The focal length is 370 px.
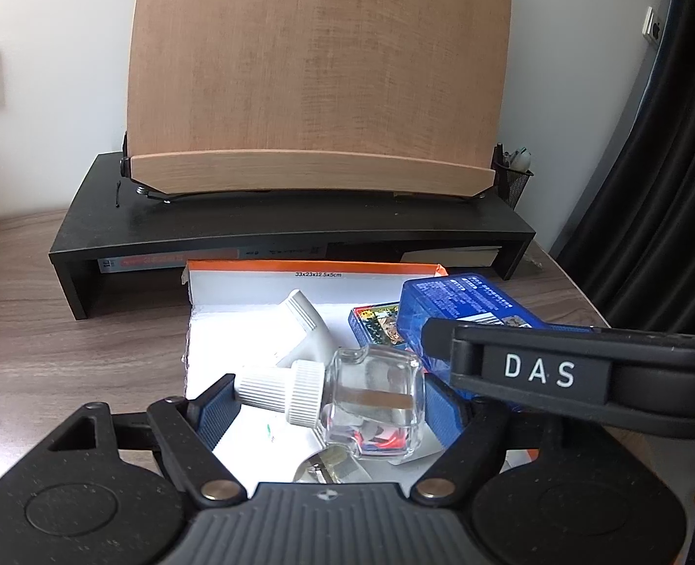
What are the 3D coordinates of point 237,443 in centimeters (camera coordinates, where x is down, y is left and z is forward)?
(10.7, 7.3, 22.0)

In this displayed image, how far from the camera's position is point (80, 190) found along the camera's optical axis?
0.900 feet

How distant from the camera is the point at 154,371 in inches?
9.66

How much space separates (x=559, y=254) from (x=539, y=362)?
2.987ft

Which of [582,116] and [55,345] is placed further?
[582,116]

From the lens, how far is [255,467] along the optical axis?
0.21 m

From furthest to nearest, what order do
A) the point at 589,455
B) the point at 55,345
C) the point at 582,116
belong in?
1. the point at 582,116
2. the point at 55,345
3. the point at 589,455

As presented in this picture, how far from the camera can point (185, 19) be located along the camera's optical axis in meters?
0.22

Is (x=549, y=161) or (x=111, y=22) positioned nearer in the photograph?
(x=111, y=22)

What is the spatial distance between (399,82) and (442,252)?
18.8 cm

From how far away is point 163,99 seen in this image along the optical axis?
0.25 meters

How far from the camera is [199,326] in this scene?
285 mm

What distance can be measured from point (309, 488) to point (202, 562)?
1.01 inches

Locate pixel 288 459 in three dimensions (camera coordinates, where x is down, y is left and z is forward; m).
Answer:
(0.097, 0.031, 0.181)

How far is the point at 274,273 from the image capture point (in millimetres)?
299

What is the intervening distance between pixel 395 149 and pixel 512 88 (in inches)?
12.77

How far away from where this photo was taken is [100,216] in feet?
0.83

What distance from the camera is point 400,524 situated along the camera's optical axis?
0.05 meters

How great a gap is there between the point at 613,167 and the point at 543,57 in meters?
0.33

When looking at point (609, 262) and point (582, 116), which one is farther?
point (609, 262)

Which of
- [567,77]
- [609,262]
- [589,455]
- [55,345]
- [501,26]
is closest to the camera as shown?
[589,455]

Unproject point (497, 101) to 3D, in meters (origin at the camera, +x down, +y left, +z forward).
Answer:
(-0.211, -0.175, 0.362)

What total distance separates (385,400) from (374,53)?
0.31 m
